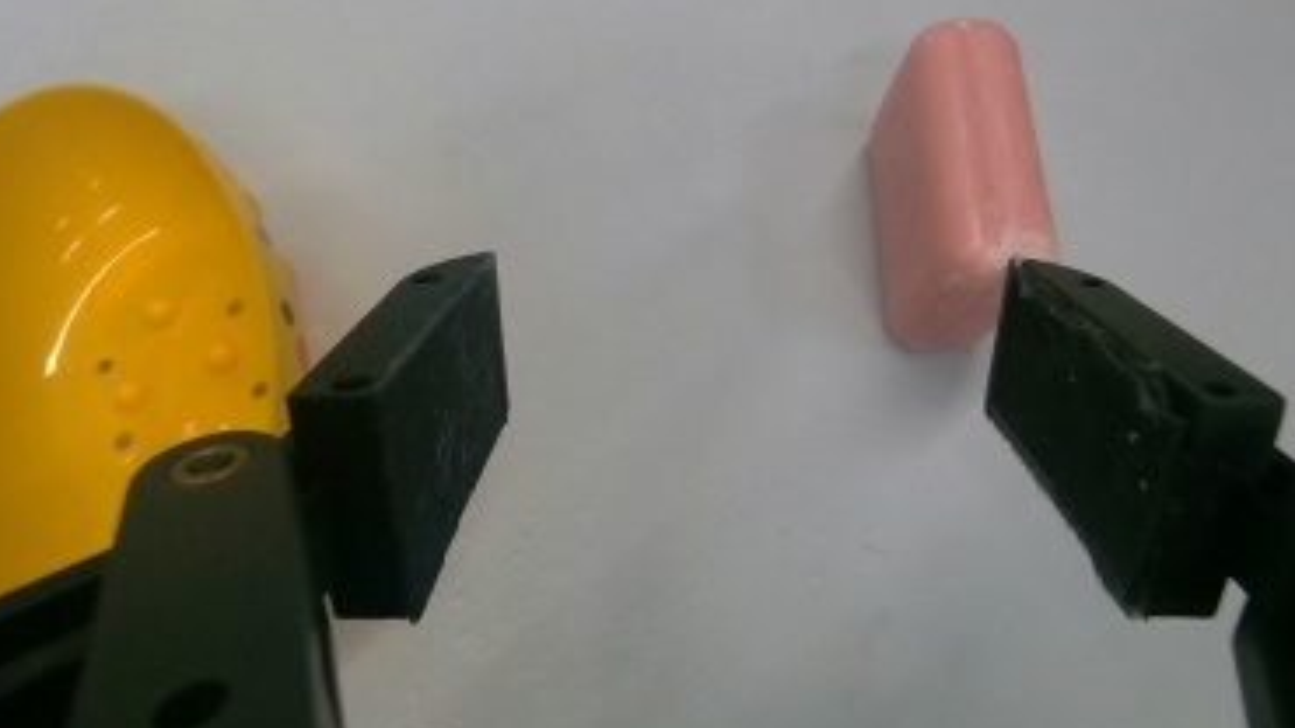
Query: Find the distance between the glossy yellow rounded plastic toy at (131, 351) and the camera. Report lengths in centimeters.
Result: 18.5 cm
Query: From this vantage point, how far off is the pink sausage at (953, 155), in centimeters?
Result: 18.5 cm
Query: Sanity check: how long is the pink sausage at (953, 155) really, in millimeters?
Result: 84 mm
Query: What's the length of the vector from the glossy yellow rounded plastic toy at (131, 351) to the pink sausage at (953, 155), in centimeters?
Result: 20.7 cm
